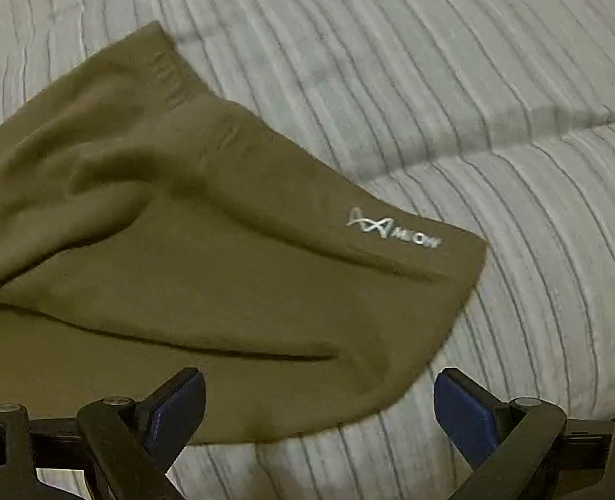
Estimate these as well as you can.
Input: which is deeper the spot at (368, 327) or the spot at (470, 118)
Answer in a sentence.
Output: The more distant is the spot at (470, 118).
Input: What's the 3D distance the spot at (470, 118) to the spot at (427, 270)? A rough figure will do. Tell me briefly.
Output: Looks like 10 cm.
Input: Judge whether the spot at (157, 216) lies more than 20 cm away from the camera.
Output: Yes
Input: What's the depth to the spot at (427, 270)? A rough figure will do. Answer in a sentence.
Output: I'd say 24 cm.
